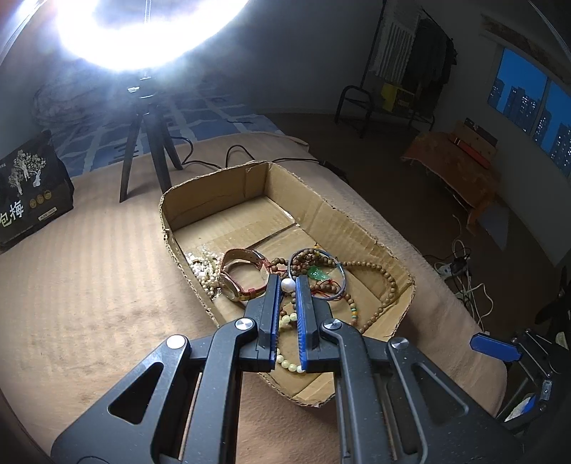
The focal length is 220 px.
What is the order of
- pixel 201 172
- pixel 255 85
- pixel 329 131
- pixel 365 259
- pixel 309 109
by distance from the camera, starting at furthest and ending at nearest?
pixel 309 109
pixel 329 131
pixel 255 85
pixel 201 172
pixel 365 259

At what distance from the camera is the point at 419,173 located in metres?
1.372

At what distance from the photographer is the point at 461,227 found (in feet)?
3.284

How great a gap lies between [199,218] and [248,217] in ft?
0.225

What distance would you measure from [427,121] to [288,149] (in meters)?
2.553

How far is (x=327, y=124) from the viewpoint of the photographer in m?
1.652

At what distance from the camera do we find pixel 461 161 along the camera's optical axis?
1.060 metres

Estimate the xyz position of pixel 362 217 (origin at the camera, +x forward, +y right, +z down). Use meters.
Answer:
(0.356, 0.128, -0.013)

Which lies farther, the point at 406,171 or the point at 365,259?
the point at 406,171

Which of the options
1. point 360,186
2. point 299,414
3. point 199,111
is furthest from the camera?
point 360,186

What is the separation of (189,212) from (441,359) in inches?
15.14

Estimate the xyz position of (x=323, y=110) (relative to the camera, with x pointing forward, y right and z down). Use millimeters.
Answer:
(1813, 348, -1052)

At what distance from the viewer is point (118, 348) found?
0.483ft

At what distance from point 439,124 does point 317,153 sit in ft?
6.922

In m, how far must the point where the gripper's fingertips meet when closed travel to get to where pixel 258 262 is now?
0.120

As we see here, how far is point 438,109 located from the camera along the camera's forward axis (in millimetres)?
1967

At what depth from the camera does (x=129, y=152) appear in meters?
0.251

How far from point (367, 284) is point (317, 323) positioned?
0.614ft

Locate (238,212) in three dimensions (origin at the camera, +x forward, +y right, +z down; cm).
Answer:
(30.4, -6.7, -1.7)

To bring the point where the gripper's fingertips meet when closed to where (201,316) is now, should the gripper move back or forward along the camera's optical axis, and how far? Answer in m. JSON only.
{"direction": "forward", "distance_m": 0.068}

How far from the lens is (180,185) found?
0.776 feet

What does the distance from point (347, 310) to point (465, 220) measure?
138.9cm

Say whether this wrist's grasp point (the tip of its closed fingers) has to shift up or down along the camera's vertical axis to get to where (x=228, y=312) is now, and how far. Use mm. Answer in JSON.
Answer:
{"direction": "down", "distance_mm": 54}

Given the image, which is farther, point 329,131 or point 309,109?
point 309,109

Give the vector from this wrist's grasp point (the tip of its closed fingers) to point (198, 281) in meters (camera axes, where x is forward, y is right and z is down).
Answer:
(0.077, -0.090, 0.023)

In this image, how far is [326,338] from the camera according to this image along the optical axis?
0.076m
